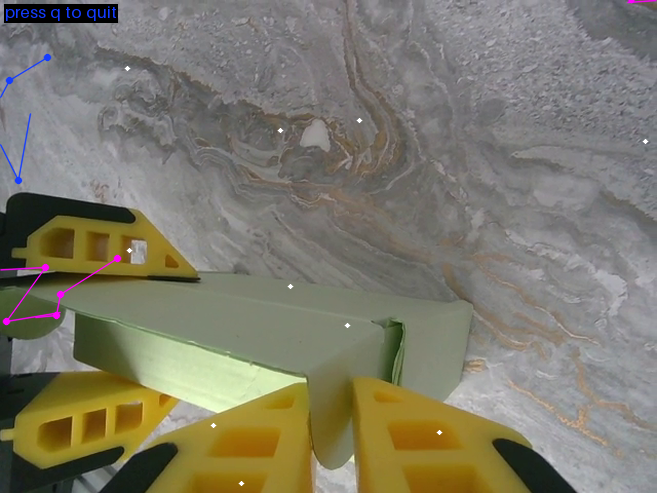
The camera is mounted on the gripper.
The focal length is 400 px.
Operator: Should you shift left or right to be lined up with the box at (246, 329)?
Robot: left
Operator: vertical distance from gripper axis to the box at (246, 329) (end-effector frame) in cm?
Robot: up 0.8
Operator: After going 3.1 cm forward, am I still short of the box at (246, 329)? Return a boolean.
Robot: False
